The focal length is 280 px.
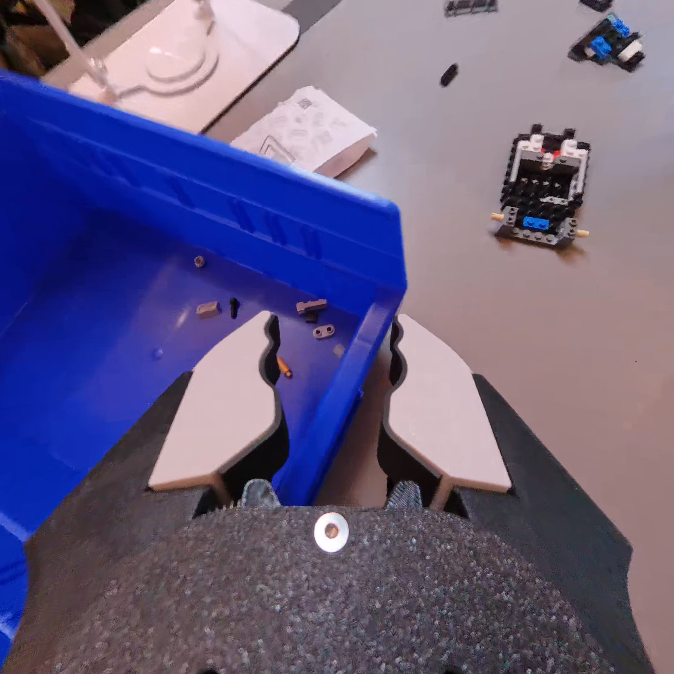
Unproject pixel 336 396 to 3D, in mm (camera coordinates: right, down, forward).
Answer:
(0, 31, 145)

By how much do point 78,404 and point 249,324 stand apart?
0.622ft

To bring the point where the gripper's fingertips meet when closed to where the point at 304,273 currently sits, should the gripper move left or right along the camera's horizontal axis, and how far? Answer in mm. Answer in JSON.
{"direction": "left", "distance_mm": 21}

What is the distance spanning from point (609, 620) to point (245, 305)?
21.7cm

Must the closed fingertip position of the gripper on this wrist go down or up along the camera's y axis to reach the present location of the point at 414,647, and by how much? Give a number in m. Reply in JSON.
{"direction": "down", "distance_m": 0.051}

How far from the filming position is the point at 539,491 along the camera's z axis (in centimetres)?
5.9

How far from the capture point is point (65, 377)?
0.215 m

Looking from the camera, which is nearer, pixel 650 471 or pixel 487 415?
pixel 487 415

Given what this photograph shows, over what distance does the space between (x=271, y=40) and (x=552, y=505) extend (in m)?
0.426

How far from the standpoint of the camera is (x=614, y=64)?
9.67 inches

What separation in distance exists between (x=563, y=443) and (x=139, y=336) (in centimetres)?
30.2

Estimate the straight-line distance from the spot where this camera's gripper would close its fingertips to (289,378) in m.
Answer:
0.075

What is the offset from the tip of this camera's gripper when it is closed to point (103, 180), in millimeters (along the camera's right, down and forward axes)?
(-170, -105, 64)

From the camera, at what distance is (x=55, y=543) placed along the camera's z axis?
50 millimetres

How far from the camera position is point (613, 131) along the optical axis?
22.9 centimetres

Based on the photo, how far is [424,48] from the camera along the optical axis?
273 millimetres

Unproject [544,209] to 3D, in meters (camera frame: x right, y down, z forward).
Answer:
(0.154, -0.095, 0.210)

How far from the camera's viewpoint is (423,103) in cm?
25.6

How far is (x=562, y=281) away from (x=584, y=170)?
0.086 metres

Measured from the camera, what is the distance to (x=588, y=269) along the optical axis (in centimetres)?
20.1

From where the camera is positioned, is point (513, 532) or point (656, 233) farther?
point (656, 233)

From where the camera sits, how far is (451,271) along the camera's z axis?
0.212 meters

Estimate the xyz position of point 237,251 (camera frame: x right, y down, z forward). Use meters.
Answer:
(-0.073, -0.063, 0.207)

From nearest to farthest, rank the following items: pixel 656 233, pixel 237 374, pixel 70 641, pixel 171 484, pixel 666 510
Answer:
1. pixel 70 641
2. pixel 171 484
3. pixel 237 374
4. pixel 666 510
5. pixel 656 233

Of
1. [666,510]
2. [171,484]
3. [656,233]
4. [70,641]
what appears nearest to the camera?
[70,641]

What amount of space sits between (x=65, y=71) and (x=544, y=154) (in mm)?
496
